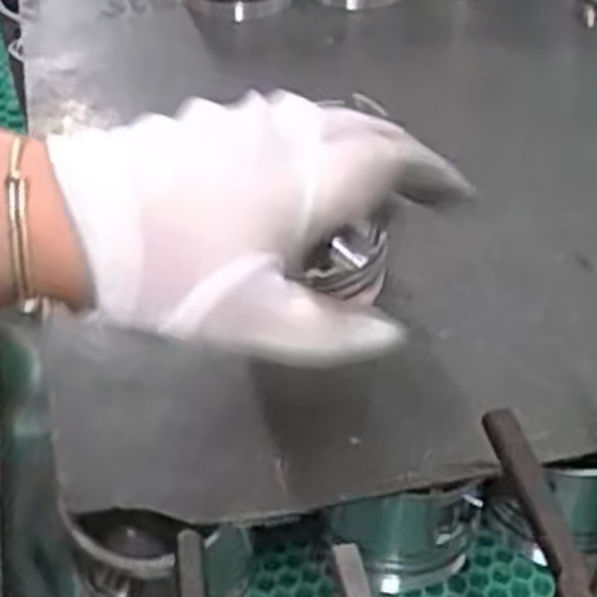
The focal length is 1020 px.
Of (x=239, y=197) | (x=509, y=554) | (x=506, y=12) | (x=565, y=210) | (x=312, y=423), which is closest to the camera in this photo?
(x=239, y=197)

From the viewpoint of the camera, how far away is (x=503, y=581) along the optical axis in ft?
1.801

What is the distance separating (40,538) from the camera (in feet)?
1.672

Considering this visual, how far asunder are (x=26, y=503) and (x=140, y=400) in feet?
0.254

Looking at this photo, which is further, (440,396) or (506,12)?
(506,12)

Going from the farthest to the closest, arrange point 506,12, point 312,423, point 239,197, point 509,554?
point 506,12 > point 509,554 > point 312,423 > point 239,197

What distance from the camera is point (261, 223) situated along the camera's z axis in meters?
0.328

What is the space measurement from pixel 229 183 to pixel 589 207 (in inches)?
15.24

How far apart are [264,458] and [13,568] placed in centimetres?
14.2

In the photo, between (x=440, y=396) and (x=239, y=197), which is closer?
(x=239, y=197)

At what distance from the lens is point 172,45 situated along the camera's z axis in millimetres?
824

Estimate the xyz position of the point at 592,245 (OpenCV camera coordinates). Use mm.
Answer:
(177, -32, 615)

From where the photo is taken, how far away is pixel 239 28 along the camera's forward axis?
0.813m

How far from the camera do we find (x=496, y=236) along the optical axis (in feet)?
1.989

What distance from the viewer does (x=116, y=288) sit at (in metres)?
0.325

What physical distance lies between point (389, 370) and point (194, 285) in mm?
188

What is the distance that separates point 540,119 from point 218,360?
15.44 inches

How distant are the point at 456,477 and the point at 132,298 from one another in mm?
223

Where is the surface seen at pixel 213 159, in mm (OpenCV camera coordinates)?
(-29, -47, 343)

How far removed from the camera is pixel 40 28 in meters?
0.848

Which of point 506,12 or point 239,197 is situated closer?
point 239,197

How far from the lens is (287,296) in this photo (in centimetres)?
34.0

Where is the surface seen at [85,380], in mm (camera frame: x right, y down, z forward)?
(-105, 40, 500)
